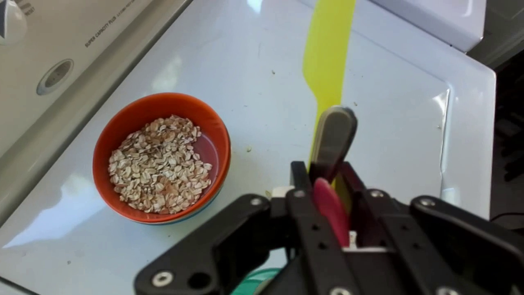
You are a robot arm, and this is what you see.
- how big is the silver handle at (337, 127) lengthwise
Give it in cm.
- 3.8 cm.
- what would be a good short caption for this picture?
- black gripper beside a bowl of oats
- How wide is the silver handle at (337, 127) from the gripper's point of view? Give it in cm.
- 1.8 cm.
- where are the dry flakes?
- in the orange bowl
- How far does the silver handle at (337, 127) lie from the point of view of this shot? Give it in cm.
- 14.9 cm.
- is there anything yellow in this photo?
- yes, a long flat utensil
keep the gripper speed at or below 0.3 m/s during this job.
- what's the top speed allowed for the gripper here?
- 0.3 m/s
